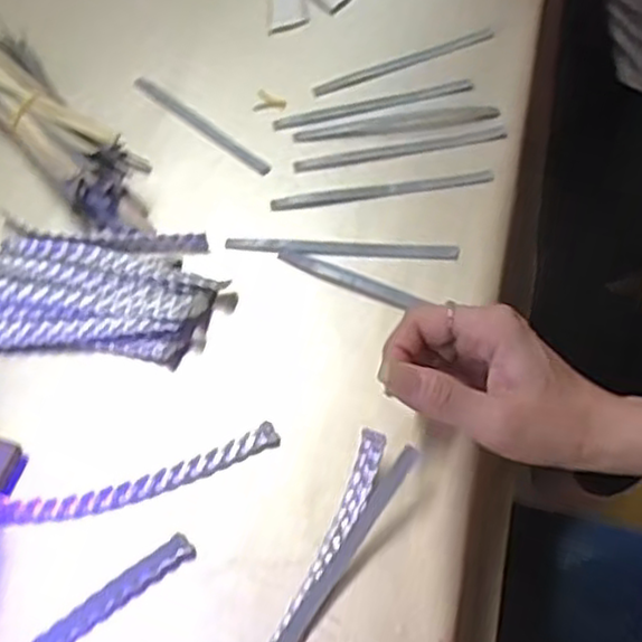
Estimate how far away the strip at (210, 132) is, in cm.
57.0
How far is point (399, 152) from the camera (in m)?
0.54
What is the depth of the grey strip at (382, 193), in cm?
52.0
